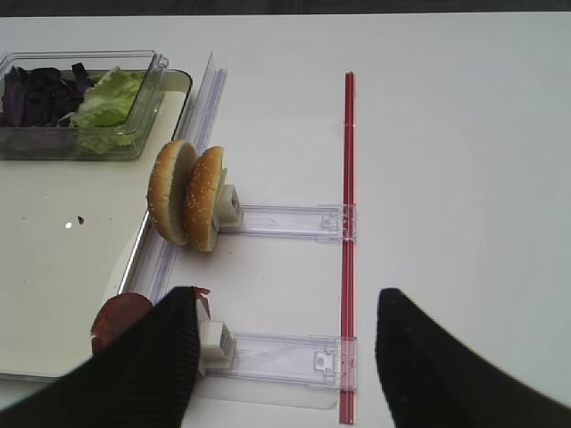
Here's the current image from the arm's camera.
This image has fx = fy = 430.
<question>fingertips—the tray located at [74, 214] distance in m? A rough figure will do. Reply in plain English.</question>
<answer>The separation between the fingertips and the tray located at [74, 214] measures 0.38 m.</answer>
